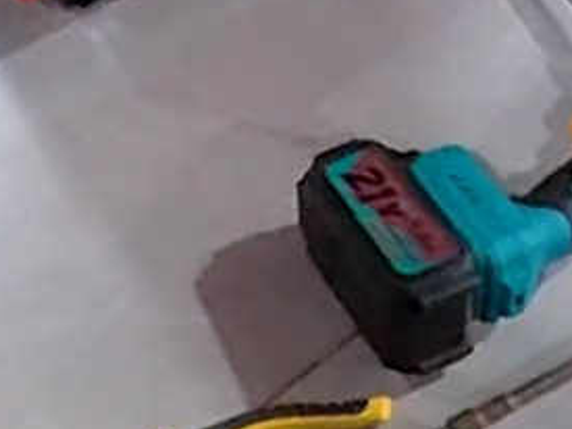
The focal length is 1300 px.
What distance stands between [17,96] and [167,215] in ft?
0.36

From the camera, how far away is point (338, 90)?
0.74 metres

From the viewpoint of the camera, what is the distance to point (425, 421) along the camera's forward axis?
0.64 metres

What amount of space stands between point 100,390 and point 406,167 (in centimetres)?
19.5

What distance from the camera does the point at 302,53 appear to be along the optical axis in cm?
73.9

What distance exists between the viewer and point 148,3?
29.33 inches

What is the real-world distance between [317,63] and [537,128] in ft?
0.42

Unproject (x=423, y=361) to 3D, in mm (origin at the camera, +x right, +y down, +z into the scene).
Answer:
(66, 70, 624)

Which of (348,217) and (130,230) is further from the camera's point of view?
(130,230)

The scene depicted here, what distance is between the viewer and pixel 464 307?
1.966 feet

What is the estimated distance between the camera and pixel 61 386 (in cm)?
66.9

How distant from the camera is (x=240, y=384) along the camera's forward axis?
66.4 cm

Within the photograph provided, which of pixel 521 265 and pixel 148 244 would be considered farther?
pixel 148 244

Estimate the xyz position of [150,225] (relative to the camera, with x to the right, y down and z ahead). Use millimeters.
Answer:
(-75, 6, 718)

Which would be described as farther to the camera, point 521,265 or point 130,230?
point 130,230

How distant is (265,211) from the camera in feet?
2.35

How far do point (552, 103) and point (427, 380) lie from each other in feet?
0.57

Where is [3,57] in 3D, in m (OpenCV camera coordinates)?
(-0.162, -0.090, 0.746)

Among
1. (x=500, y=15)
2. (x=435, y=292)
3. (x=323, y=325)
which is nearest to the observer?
(x=435, y=292)

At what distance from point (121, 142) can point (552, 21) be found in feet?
0.81

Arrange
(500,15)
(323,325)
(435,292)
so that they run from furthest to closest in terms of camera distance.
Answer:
(500,15) > (323,325) > (435,292)

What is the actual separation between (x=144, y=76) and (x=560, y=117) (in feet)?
0.77

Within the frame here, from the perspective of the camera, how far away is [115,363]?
2.211 feet
